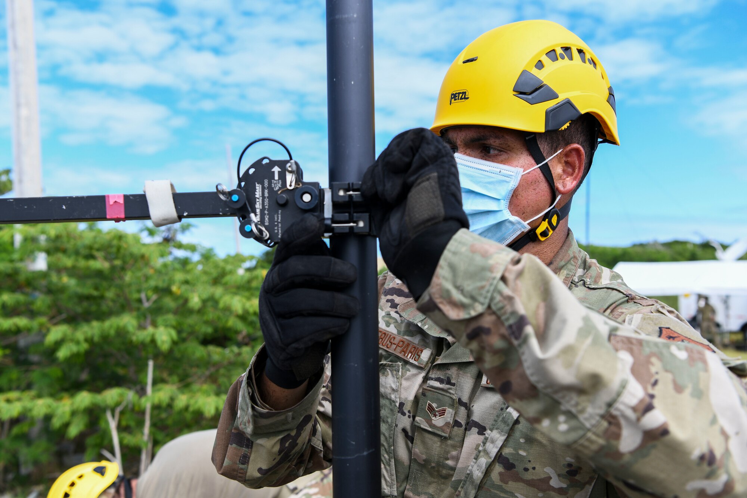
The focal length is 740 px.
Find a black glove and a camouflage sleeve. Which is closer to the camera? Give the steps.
Black glove: pixel (302, 303), depth ≈ 81.8 cm
Camouflage sleeve: pixel (273, 433), depth ≈ 97.5 cm
Compare the depths: 81.8 < 97.5
Closer to the camera: black glove
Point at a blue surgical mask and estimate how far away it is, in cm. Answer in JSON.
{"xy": [492, 197], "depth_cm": 105.4}
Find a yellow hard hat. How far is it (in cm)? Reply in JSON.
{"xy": [526, 82], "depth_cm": 109.5}
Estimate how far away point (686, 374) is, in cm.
70.9
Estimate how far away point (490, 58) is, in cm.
112.6
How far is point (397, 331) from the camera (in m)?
1.047
